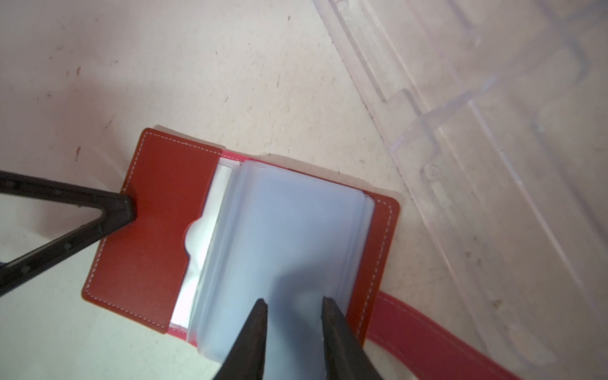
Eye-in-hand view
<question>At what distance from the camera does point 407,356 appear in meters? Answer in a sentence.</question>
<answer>Point 407,356 lies at roughly 0.094 m from the camera.</answer>
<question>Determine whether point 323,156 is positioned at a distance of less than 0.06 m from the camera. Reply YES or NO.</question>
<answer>NO.</answer>
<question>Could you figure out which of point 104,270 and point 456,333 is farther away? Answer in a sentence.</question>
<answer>Out of point 104,270 and point 456,333, the one further from the camera is point 104,270.</answer>
